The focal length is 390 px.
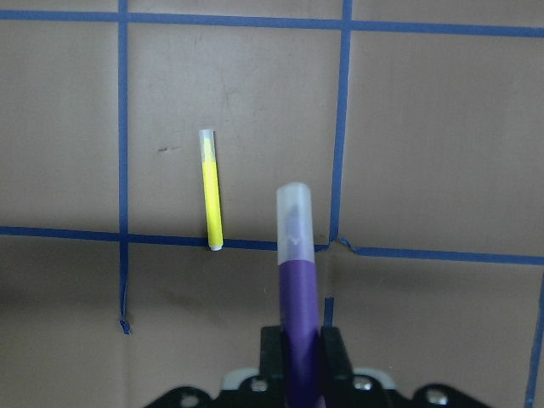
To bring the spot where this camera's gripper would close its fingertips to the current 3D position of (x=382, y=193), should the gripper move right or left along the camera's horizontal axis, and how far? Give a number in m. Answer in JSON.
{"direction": "right", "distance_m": 0.106}

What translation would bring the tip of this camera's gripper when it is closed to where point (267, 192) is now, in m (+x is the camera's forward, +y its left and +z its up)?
(0.277, 0.021, 0.071)

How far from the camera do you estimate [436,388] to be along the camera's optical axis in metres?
0.107

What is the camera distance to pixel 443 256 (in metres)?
0.438

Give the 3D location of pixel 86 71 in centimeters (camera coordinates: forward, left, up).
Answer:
(42.9, 20.7, 14.4)

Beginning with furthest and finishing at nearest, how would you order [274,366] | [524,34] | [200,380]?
[200,380]
[524,34]
[274,366]

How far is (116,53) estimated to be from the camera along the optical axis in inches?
16.75

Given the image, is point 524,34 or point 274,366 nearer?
point 274,366

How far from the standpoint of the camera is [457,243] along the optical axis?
436 millimetres

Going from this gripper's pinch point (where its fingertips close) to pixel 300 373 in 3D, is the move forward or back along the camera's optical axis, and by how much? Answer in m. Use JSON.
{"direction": "back", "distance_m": 0.025}

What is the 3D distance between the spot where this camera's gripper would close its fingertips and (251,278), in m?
0.293

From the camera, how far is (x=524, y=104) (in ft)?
1.362

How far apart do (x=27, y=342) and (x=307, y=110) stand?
429mm

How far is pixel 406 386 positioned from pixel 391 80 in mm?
348

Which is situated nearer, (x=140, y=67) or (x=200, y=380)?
(x=140, y=67)

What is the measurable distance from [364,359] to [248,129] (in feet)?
0.965

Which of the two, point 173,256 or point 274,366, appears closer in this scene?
point 274,366

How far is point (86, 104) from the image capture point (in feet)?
1.422

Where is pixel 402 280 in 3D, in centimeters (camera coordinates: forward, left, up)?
(44.3, -14.3, -8.7)

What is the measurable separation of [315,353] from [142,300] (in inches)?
14.32

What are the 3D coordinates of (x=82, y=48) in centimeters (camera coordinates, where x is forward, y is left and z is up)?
(42.6, 21.0, 16.9)

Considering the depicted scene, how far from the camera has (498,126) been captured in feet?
1.374

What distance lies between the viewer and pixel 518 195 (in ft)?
1.399

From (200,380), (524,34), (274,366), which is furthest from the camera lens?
(200,380)

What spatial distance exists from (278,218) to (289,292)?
0.122ft

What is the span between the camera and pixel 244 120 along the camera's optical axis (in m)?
0.429

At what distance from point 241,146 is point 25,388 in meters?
0.397
